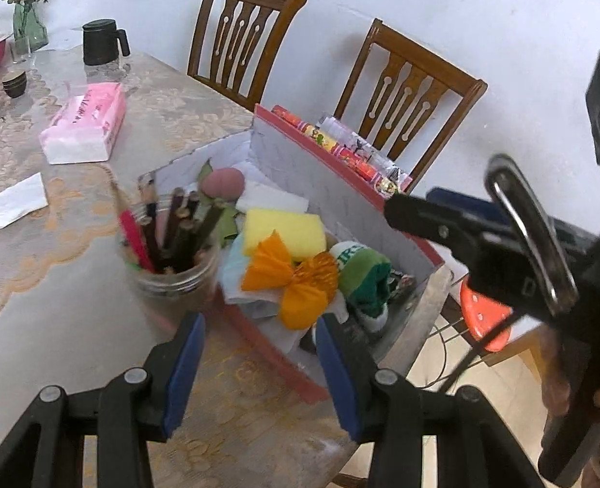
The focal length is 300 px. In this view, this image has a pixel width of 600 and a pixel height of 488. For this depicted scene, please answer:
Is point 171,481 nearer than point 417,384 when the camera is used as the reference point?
Yes

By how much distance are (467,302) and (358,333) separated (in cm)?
76.5

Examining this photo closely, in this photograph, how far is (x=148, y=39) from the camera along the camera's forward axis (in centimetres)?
95.4

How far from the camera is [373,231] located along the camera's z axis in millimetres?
314

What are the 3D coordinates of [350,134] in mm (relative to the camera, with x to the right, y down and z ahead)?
(173, -354, 917)

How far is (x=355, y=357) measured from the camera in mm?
92

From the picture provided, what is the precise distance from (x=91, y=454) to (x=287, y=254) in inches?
9.47

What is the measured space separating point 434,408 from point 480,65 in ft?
3.41

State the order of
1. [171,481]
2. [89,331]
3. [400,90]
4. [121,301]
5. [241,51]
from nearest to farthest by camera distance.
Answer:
1. [171,481]
2. [89,331]
3. [121,301]
4. [400,90]
5. [241,51]

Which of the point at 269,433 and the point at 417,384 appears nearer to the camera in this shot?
the point at 269,433

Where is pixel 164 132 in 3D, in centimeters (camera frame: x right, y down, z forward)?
(-20.1, -17.2, 39.3)

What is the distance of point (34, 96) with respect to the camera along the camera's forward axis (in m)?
0.37

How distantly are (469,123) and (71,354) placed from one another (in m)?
1.13

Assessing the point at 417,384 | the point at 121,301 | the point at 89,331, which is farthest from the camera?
the point at 417,384

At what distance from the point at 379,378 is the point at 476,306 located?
94.9cm

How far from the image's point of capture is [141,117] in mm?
401

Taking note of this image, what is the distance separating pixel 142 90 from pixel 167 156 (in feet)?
0.72

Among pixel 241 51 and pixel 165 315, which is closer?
pixel 165 315

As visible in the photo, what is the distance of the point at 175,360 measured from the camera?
0.271 ft

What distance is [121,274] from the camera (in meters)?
0.25

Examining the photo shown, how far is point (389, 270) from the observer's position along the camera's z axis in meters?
0.24

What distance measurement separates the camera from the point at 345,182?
1.006 feet

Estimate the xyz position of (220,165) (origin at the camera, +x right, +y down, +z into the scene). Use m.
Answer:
(-0.100, -0.101, 0.362)
